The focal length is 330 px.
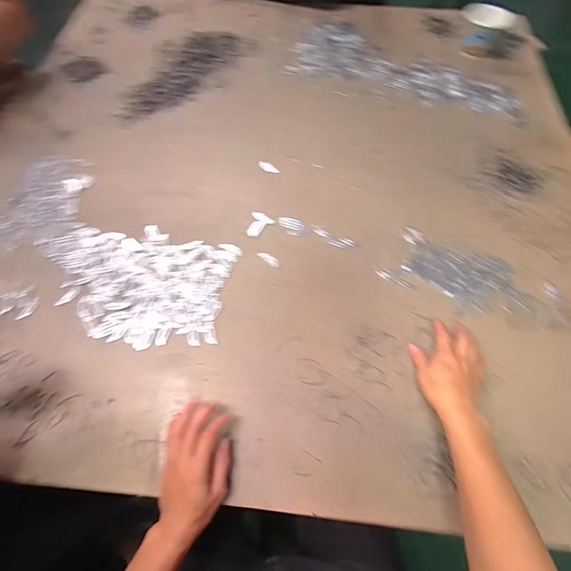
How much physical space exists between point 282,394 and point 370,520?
0.595ft

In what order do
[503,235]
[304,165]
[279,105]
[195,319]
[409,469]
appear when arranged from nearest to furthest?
[409,469], [195,319], [503,235], [304,165], [279,105]

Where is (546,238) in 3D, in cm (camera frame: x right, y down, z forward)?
(45.7, -8.3, 57.5)

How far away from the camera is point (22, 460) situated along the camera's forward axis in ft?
1.39

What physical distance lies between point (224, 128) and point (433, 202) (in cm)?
45.3

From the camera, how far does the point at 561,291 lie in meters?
0.53

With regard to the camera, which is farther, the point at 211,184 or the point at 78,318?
the point at 211,184

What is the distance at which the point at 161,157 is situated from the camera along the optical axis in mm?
671

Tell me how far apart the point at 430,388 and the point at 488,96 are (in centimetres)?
70.3

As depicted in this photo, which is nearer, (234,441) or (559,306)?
(234,441)

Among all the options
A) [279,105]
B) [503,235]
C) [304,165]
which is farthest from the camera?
[279,105]

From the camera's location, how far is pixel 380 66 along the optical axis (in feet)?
2.58

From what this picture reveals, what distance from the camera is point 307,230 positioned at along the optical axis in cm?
59.5

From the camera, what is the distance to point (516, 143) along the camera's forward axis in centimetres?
67.7

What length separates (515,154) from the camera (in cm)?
66.4

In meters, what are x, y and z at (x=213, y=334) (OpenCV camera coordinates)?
(-0.110, 0.075, 0.503)

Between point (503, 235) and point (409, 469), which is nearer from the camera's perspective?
point (409, 469)

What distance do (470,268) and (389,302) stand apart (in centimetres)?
16.0

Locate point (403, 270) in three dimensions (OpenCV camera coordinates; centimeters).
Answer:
(19.9, -2.5, 55.6)

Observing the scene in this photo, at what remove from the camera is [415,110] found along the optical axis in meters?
0.73

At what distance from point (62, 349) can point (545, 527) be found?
0.68 metres

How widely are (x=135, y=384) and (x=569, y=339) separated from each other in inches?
25.08

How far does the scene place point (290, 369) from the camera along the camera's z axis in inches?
18.95
